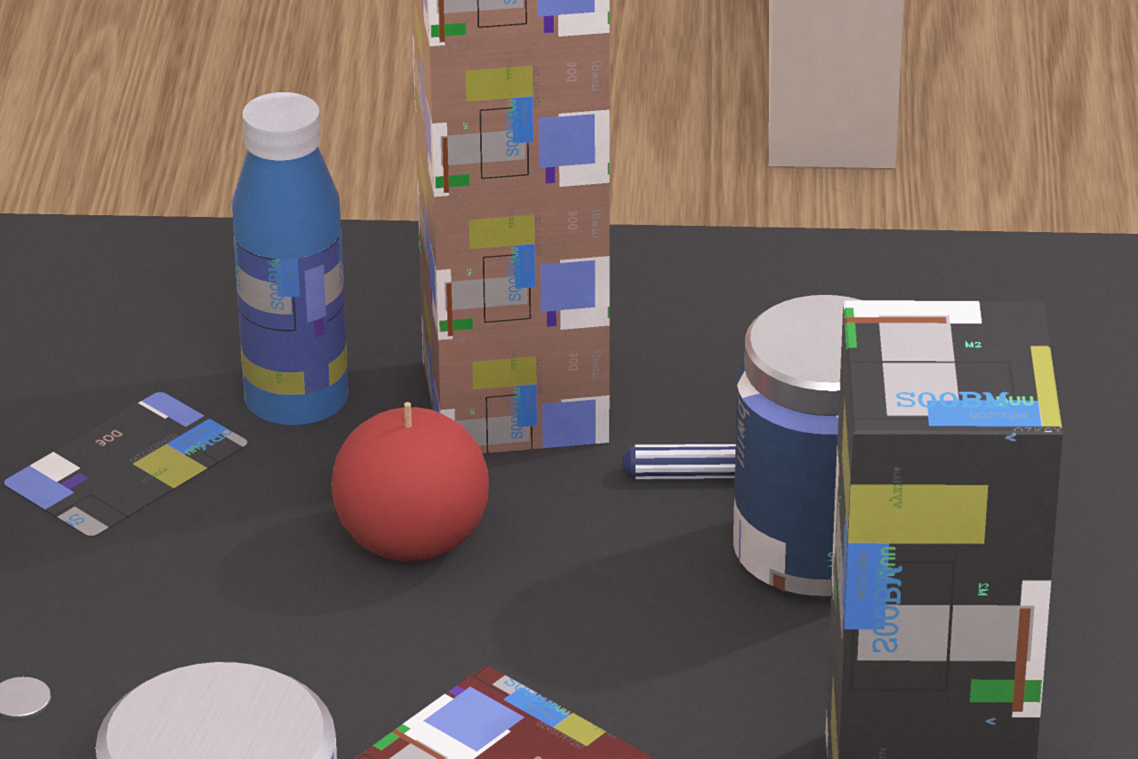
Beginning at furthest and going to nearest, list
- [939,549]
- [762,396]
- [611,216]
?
[611,216] > [762,396] > [939,549]

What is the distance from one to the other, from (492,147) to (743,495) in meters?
0.164

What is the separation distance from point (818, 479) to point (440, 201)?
0.602ft

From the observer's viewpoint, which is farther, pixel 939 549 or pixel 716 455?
pixel 716 455

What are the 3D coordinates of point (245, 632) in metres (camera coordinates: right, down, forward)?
(-0.123, 0.096, 1.535)

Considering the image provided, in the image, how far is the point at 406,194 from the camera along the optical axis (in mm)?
3389

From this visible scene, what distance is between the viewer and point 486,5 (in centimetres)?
150.8

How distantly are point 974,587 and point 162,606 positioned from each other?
355 mm

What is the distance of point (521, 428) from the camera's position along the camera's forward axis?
5.323 feet

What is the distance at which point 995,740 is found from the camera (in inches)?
54.52

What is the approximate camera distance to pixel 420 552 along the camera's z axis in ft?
5.081

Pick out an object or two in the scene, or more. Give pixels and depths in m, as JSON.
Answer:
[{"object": "box", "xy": [942, 531], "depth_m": 1.333}, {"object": "bottle", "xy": [289, 266], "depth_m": 1.600}]

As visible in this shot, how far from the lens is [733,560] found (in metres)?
1.570

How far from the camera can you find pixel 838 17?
3.329 m

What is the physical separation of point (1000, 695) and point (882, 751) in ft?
0.153

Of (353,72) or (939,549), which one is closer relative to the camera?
(939,549)

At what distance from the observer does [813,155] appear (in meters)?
3.407

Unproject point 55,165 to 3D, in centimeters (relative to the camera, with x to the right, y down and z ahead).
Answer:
(-43.6, -18.2, 342.9)
